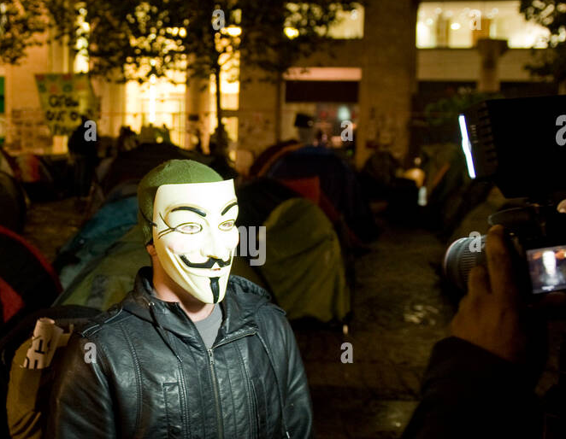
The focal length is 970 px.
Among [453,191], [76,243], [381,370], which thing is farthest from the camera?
[453,191]

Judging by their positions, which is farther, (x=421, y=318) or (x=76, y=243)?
(x=421, y=318)

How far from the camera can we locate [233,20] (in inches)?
1011

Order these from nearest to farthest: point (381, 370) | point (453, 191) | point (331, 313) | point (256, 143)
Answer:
point (381, 370)
point (331, 313)
point (453, 191)
point (256, 143)

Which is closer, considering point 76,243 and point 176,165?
point 176,165

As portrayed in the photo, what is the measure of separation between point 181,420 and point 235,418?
164 millimetres

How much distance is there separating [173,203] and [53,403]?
74 centimetres

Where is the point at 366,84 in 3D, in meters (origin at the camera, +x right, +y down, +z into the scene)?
(3.05, -4.95, 36.58)

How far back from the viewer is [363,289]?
13417mm

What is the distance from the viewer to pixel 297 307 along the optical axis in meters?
10.9

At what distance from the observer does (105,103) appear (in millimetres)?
43817

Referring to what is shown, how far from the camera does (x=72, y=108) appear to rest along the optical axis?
2301 cm

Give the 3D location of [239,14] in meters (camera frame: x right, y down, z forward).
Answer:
(-1.16, -5.41, 26.03)

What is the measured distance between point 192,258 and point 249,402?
47cm

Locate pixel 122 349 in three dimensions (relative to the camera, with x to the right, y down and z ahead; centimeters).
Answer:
(-47, 38, 279)

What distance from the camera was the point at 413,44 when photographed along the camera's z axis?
3647 centimetres

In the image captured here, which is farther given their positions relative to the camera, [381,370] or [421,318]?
[421,318]

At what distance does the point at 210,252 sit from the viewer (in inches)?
117

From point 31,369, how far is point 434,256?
45.5ft

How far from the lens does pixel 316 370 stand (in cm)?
918

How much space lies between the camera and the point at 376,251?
17.2 meters

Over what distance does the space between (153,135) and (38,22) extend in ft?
30.5

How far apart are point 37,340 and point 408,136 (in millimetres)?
34043
